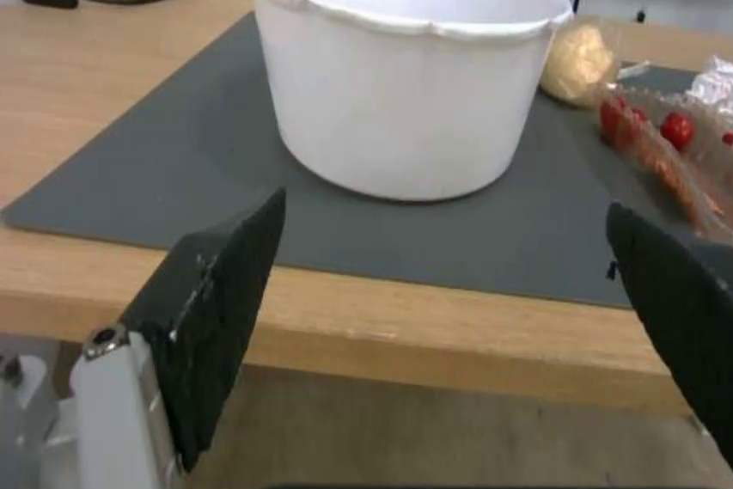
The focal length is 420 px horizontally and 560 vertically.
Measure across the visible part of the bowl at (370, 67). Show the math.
Physical span ~ 17.6 cm
Edges: (262, 48), (534, 96)
Apparent span = sqrt((534 - 262)**2 + (96 - 48)**2) = 276 px
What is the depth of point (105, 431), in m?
0.062
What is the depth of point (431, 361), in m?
0.207
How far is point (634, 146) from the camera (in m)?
0.336
